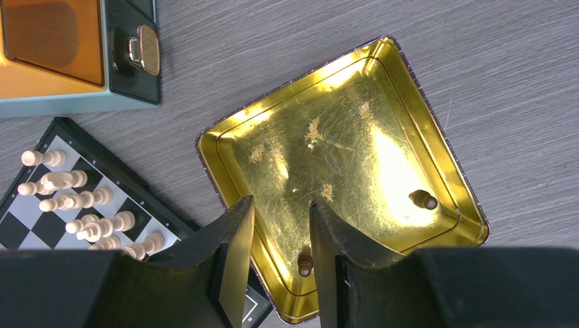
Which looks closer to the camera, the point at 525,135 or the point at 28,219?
the point at 525,135

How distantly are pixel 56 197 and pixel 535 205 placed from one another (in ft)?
1.453

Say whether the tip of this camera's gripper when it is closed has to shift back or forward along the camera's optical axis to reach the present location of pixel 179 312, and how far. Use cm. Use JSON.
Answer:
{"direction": "back", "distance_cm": 9.5}

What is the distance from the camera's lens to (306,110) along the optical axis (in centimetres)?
26.8

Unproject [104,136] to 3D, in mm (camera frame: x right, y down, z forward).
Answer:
(-185, -32, 298)

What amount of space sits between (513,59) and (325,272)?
0.269 m

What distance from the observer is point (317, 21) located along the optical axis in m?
0.267

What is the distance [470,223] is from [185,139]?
0.262 meters

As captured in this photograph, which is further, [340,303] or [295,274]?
[295,274]

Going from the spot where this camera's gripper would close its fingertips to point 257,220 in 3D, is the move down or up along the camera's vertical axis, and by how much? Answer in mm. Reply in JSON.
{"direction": "down", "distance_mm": 31}

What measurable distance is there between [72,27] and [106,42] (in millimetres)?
29

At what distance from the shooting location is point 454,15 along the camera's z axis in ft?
0.825

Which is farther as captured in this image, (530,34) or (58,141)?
(58,141)

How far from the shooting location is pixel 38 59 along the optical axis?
162 millimetres

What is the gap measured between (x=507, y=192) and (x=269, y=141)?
21.2 cm

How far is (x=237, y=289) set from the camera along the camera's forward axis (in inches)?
3.79

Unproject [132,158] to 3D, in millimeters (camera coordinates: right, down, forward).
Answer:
(-154, -9, 295)

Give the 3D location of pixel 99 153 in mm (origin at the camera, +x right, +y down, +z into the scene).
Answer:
(-182, -14, 285)

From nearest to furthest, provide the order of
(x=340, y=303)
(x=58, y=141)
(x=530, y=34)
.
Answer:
1. (x=340, y=303)
2. (x=530, y=34)
3. (x=58, y=141)

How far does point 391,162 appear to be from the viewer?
0.261 metres

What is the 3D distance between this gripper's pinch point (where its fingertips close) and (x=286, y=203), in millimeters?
125

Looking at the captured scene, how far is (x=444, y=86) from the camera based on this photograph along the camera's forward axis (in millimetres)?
255

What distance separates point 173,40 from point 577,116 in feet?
1.189

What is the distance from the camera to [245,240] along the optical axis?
0.372 ft

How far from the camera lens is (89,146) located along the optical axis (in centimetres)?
28.6

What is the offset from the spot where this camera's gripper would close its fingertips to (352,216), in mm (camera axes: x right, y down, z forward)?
(63, 26, 118)

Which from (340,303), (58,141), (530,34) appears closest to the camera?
(340,303)
